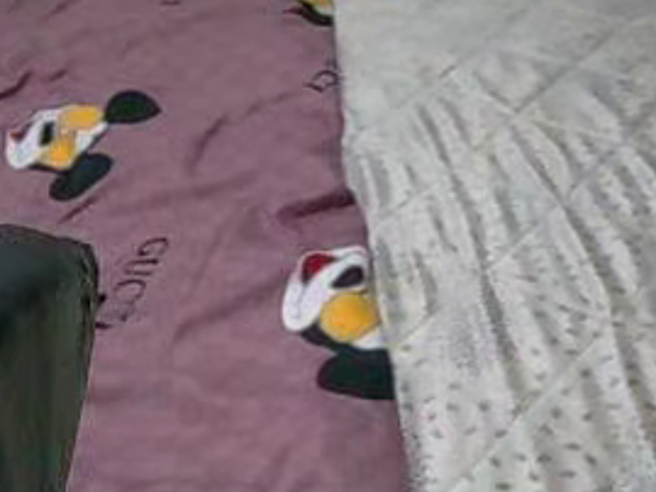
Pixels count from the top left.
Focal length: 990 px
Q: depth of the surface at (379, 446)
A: 55.2 centimetres.
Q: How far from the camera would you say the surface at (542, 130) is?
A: 80.0 centimetres.
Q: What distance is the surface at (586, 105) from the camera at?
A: 82.2 centimetres.
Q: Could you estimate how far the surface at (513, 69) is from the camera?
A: 88.2 centimetres.
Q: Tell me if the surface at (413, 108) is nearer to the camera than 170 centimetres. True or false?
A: True.
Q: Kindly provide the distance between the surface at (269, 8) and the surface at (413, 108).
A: 22.0 centimetres.
